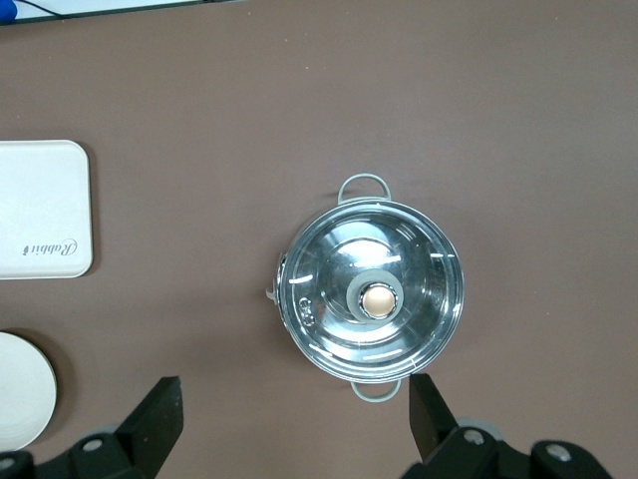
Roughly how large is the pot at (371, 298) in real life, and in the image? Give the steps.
True span ~ 24.7 cm
Opposite edges: (308, 358), (433, 222)
Apparent span = sqrt((433 - 308)**2 + (358 - 222)**2) = 185 px
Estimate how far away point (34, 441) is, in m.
0.63
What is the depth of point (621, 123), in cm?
63.2
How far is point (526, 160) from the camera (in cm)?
63.3
